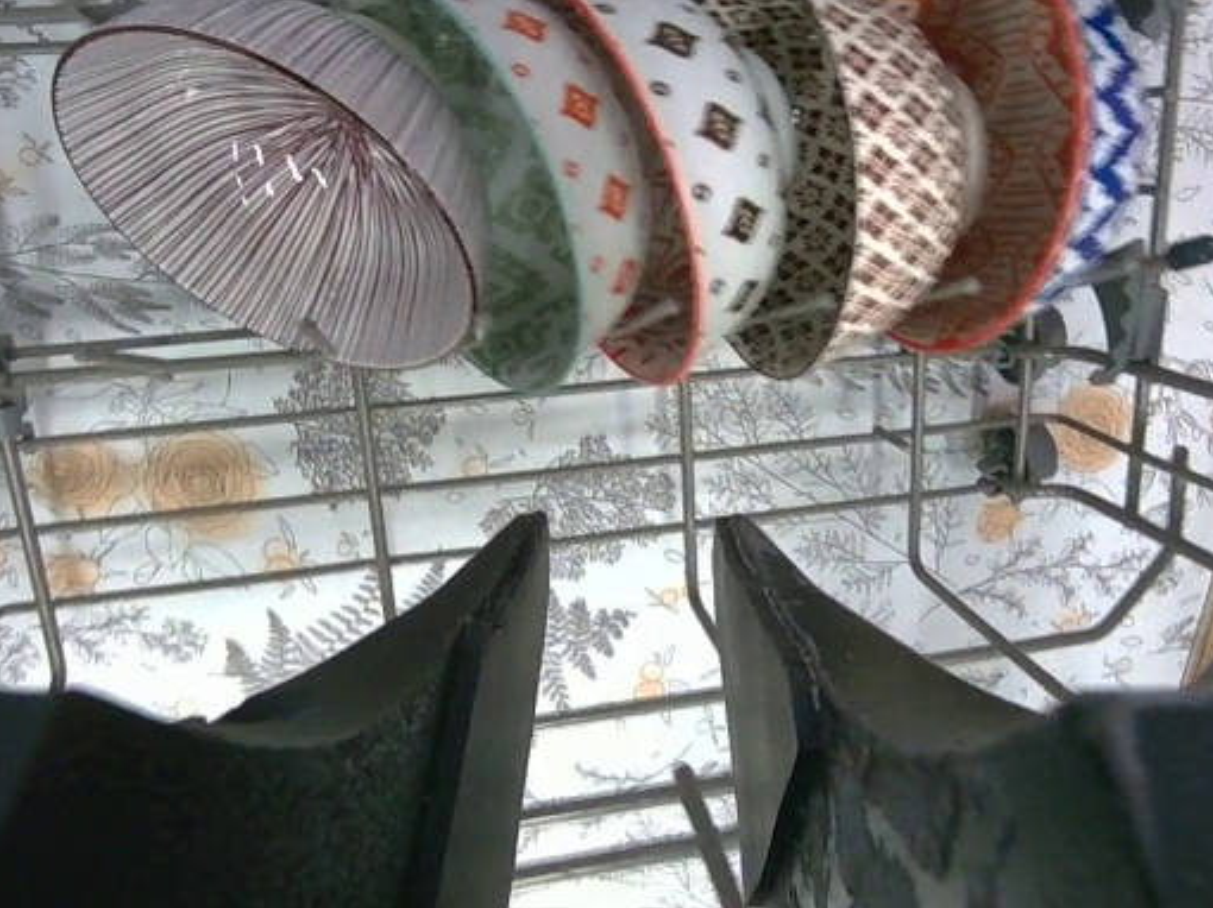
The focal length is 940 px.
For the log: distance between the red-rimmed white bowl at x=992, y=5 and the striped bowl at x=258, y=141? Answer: 21.7 centimeters
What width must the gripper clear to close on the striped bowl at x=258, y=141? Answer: 10.3 centimeters
